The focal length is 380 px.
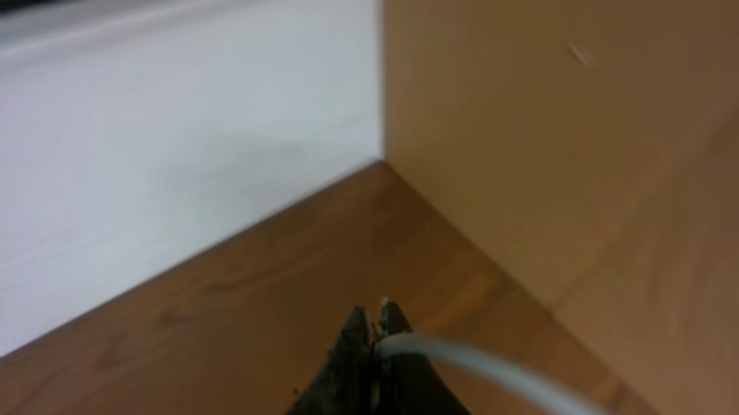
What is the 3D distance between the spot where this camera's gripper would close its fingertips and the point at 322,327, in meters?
0.481

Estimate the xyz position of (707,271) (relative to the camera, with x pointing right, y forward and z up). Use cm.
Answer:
(31.7, 34.5, -6.1)

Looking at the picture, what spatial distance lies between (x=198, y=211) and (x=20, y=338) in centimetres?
29.0

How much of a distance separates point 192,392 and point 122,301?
195 mm

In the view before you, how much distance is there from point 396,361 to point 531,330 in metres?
0.549

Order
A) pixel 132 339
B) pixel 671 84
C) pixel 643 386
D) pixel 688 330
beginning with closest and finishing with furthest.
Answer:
pixel 671 84, pixel 688 330, pixel 643 386, pixel 132 339

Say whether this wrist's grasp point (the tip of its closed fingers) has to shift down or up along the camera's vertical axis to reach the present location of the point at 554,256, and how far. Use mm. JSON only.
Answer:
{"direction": "down", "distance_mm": 33}

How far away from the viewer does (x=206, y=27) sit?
42.5 cm

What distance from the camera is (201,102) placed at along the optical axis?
0.474 m

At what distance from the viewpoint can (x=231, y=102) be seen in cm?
50.1

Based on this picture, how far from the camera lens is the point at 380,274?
0.603m

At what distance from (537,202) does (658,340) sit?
0.205 meters

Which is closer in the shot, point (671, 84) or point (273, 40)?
point (671, 84)

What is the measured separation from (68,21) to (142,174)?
186 mm

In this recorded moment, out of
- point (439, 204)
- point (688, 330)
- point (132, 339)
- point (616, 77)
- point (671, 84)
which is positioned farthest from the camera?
point (439, 204)

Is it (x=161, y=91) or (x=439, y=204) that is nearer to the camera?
(x=161, y=91)

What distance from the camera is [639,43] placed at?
30.3cm

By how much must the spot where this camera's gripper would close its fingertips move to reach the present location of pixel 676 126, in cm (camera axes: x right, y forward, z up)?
(25.9, 21.4, 10.1)

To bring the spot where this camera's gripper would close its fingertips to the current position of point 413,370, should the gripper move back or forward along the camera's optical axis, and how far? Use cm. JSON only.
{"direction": "back", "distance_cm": 3.0}

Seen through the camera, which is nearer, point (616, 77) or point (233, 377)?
point (616, 77)

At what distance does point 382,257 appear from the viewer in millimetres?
624

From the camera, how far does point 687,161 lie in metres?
0.314

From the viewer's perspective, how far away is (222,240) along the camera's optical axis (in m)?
0.643

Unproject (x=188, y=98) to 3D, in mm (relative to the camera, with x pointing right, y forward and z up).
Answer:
(-220, 463, 134)

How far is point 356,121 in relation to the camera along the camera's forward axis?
2.195 feet

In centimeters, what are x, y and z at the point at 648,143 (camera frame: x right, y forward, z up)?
(25.3, 33.3, 5.6)

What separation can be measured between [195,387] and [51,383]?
0.653ft
